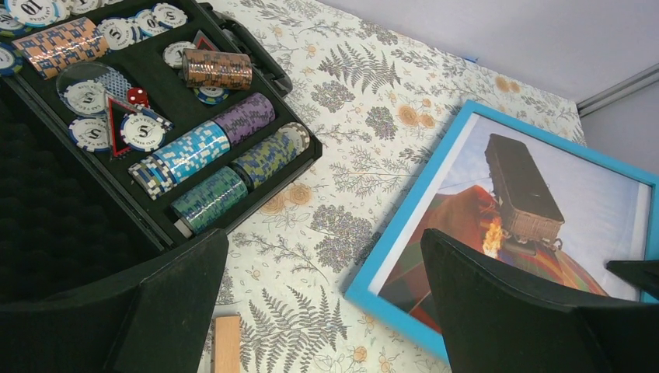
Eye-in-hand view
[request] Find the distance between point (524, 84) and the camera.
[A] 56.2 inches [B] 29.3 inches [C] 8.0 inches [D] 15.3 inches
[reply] B
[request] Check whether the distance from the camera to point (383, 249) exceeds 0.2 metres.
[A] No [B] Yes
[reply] B
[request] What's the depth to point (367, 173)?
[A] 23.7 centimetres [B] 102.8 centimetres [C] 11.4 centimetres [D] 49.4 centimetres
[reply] D
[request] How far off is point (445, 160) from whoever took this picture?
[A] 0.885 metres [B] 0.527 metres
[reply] B
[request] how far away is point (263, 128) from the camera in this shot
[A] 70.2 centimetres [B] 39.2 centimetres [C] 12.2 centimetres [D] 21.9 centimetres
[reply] B
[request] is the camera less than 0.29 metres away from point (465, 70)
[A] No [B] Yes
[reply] A
